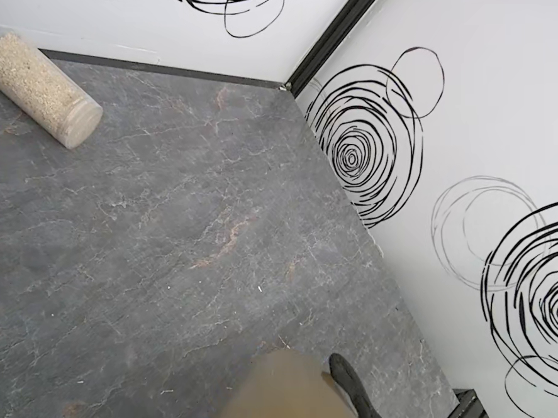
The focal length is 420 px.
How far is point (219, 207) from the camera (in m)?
0.652
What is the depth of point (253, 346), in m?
0.575
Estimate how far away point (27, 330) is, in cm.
41.8
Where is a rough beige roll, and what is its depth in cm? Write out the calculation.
Location: (13, 63)
Edge pixels: (21, 107), (57, 66)
Size in the image = sqrt((57 - 21)^2 + (107 - 66)^2) = 55 px
True size: about 6.2 cm
Distance from the camera = focal length * true size / size in the image = 420 * 6.2 / 55 = 47.3 cm
